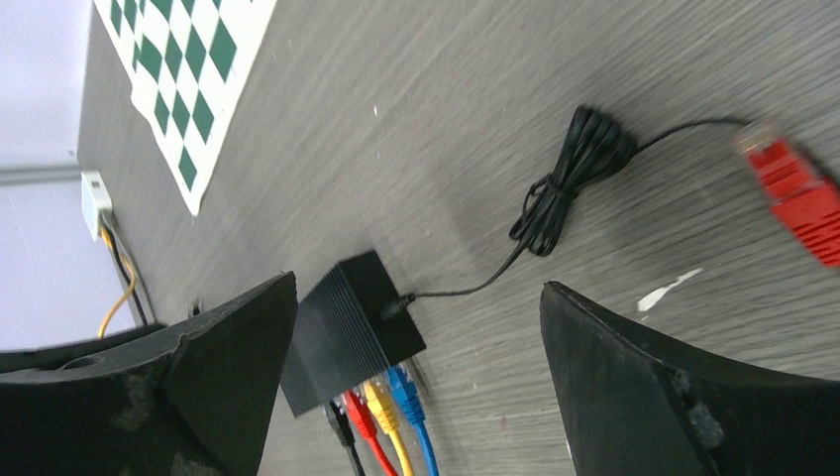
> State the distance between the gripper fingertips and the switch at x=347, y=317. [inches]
4.2in
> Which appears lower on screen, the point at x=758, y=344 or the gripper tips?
the point at x=758, y=344
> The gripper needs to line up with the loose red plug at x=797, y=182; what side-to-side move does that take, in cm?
right by 10.6cm
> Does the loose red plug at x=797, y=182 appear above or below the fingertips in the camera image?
above
